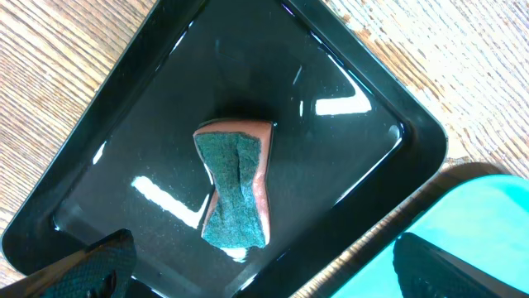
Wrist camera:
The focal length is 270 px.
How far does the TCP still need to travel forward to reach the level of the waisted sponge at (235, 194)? 3.1 inches along the approach axis.
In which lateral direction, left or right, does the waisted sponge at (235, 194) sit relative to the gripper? Confirmed: left.
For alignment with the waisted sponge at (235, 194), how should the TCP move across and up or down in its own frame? Move the gripper 0.8 inches to the left and 1.4 inches down.
